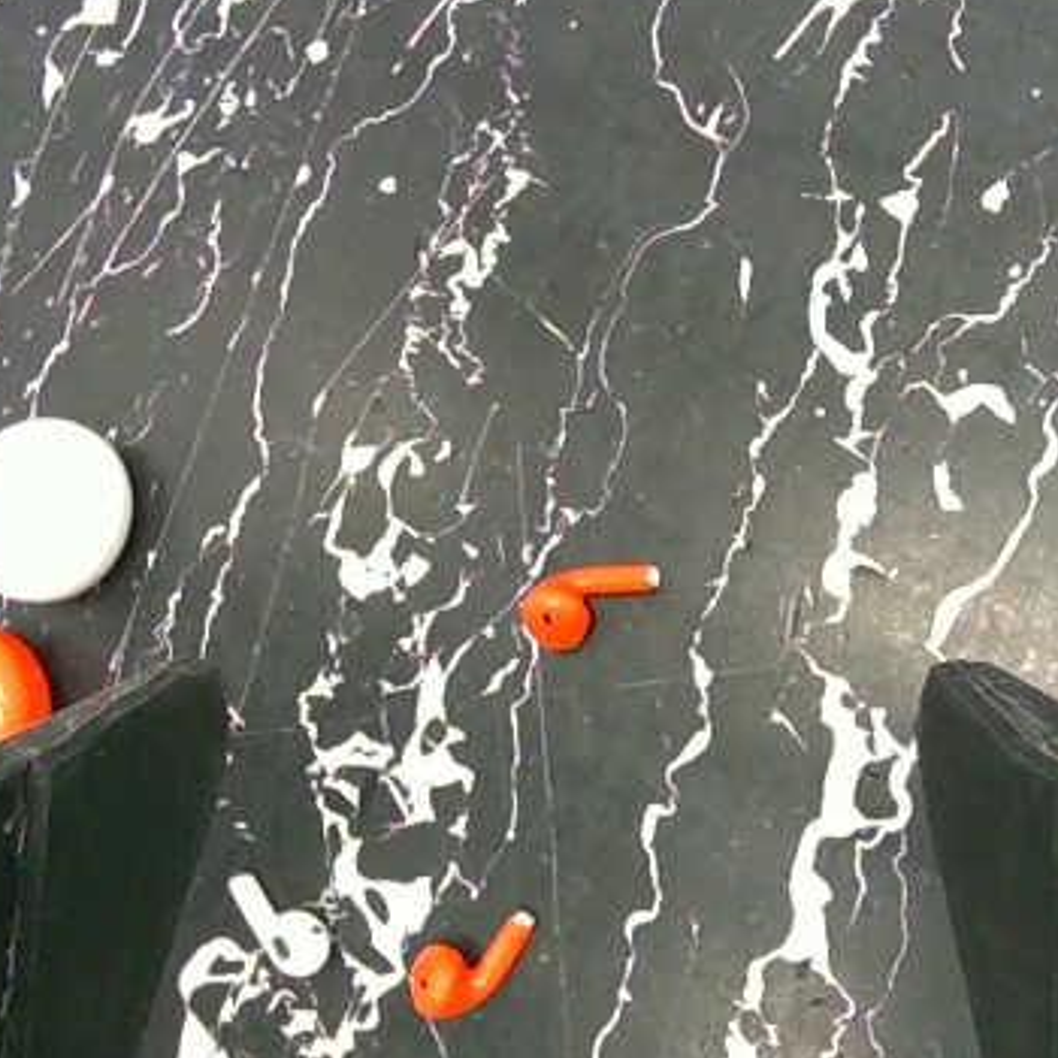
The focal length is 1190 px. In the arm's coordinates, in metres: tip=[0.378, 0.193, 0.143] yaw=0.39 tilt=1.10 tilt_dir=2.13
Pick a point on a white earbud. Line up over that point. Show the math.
White earbud: at (291, 938)
Going straight down, the gripper lands at: (765, 724)
Error right in the picture ~ -0.112 m
Error up in the picture ~ -0.048 m
Picture right, in the arm's axes = (cos(yaw), sin(yaw)) = (cos(0.39), sin(0.39)) = (0.925, 0.380)
Picture up, in the arm's axes = (-sin(yaw), cos(yaw)) = (-0.380, 0.925)
Move = error right * picture right + error up * picture up = -0.112 * (0.925, 0.380) + (-0.048) * (-0.380, 0.925) = (-0.085, -0.087) m
New position = tip + move = (0.378, 0.193) + (-0.085, -0.087) = (0.293, 0.106) m
Length of the move = sqrt((-0.085)**2 + (-0.087)**2) = 0.122 m
Lined up already (within 0.02 m)? 0.122 >= 0.02, so no
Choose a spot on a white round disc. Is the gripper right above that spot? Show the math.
White round disc: at (43, 509)
Going straight down, the gripper lands at: (765, 724)
Error right in the picture ~ -0.189 m
Error up in the picture ~ 0.059 m
Picture right, in the arm's axes = (cos(yaw), sin(yaw)) = (cos(0.39), sin(0.39)) = (0.925, 0.380)
Picture up, in the arm's axes = (-sin(yaw), cos(yaw)) = (-0.380, 0.925)
Move = error right * picture right + error up * picture up = -0.189 * (0.925, 0.380) + 0.059 * (-0.380, 0.925) = (-0.197, -0.017) m
New position = tip + move = (0.378, 0.193) + (-0.197, -0.017) = (0.181, 0.176) m
Length of the move = sqrt((-0.197)**2 + (-0.017)**2) = 0.198 m
Lined up (within 0.02 m)? 0.198 >= 0.02, so no
